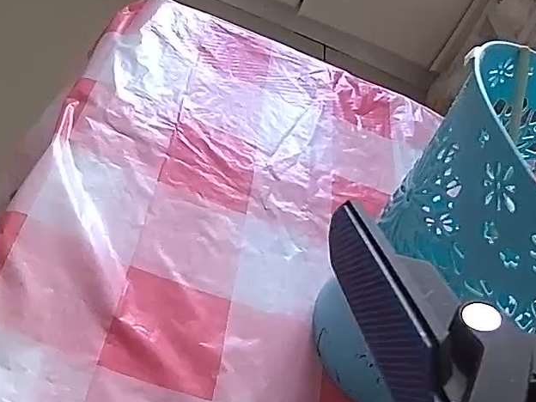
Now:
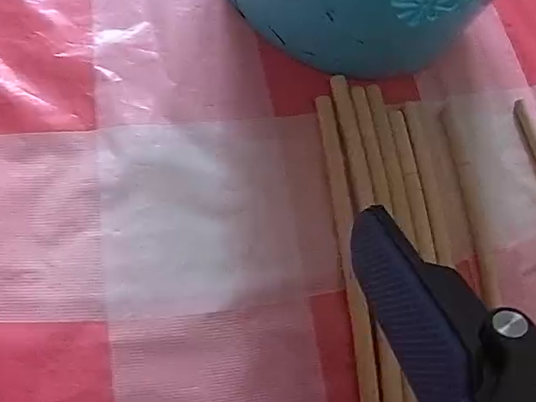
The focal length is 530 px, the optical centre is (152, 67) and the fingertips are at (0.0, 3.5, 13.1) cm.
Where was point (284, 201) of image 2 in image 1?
out of view
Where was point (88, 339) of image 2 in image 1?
out of view
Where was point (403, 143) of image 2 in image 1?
out of view
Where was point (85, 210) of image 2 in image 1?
out of view
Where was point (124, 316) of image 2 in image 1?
out of view
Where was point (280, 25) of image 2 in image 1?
[342, 370]
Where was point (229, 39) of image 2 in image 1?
[306, 366]
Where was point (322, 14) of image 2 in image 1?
[373, 377]
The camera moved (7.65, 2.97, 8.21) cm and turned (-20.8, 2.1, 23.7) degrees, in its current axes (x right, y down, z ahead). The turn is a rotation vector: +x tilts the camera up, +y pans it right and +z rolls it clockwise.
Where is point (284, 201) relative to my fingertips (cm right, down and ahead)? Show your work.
In image 1: out of view, so can't triangulate
Depth: about 14.7 cm
Right of the camera: about 3.8 cm
Down from the camera: about 3.9 cm
Offset = (right, down, depth) - fingertips = (3.8, 3.9, 14.7) - (0.0, 3.5, 13.1) = (3.8, 0.4, 1.6) cm
If I closed now, would that point be between the fingertips? maybe
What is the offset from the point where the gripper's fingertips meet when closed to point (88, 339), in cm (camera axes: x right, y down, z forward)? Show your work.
In image 1: out of view, so can't triangulate
Depth: about 12.5 cm
Right of the camera: about -1.7 cm
Down from the camera: about 7.1 cm
Offset = (right, down, depth) - fingertips = (-1.7, 7.1, 12.5) - (0.0, 3.5, 13.1) = (-1.7, 3.6, -0.6) cm
If I closed now, would that point be between the fingertips? no
